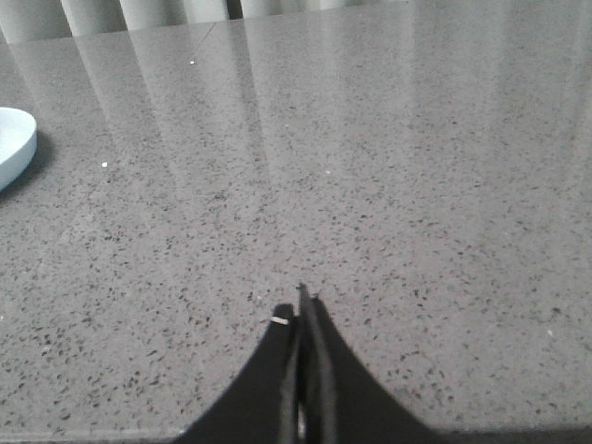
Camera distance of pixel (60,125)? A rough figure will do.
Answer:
39 cm.
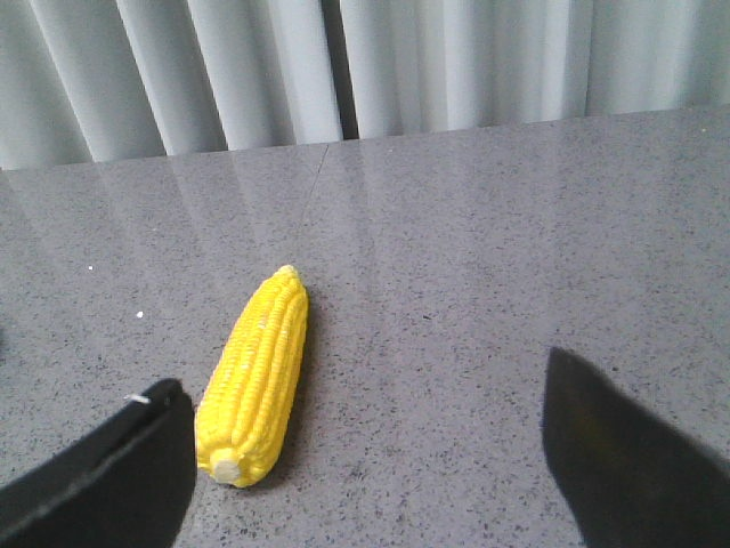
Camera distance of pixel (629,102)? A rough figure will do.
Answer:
67 cm.
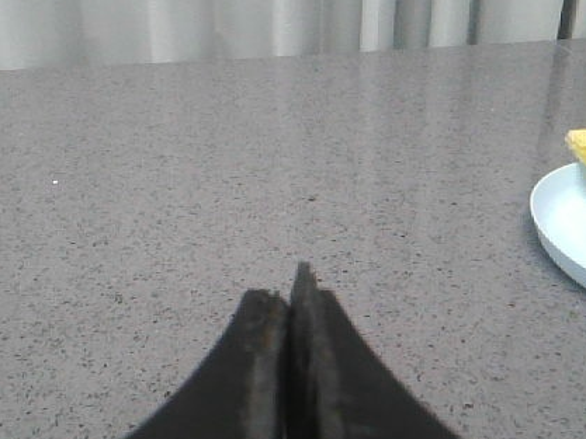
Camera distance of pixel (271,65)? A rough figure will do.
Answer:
75 cm.
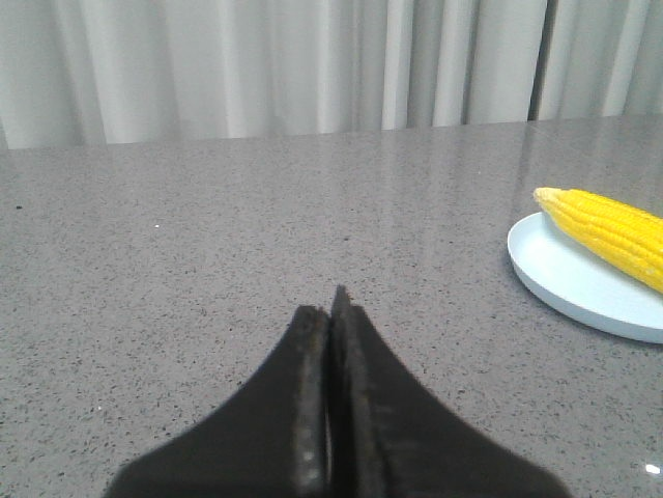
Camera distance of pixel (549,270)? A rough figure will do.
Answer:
42 cm.
